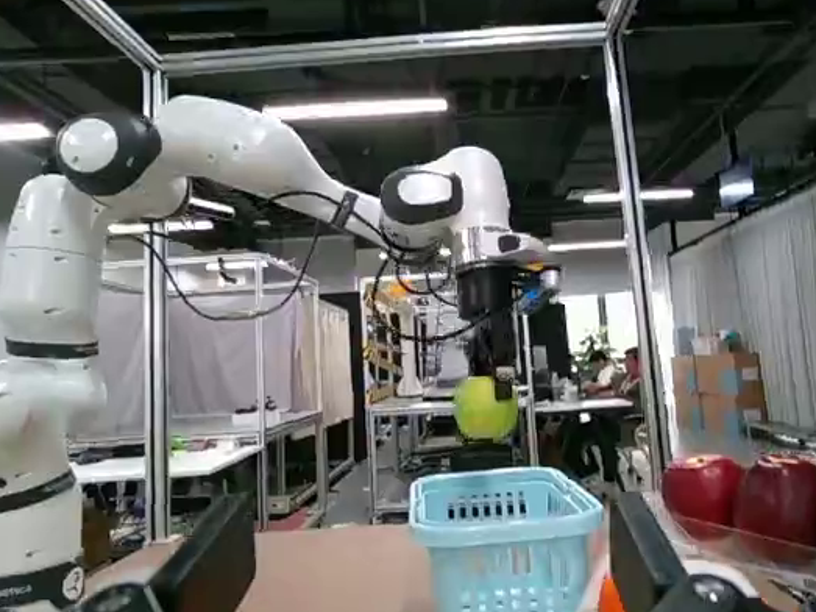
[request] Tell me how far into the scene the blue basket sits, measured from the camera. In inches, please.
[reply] That's 25.4 inches.
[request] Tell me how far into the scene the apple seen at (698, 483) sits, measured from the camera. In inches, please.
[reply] That's 21.2 inches.
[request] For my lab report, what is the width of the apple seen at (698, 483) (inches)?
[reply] I'd put it at 2.6 inches.
